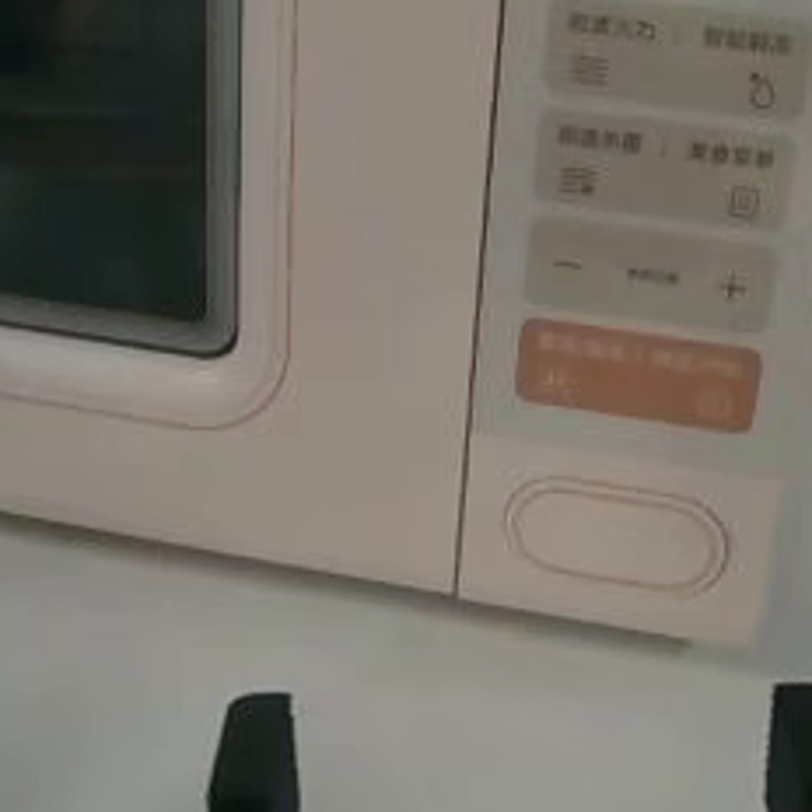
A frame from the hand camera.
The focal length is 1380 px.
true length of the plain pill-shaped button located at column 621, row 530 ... 56mm.
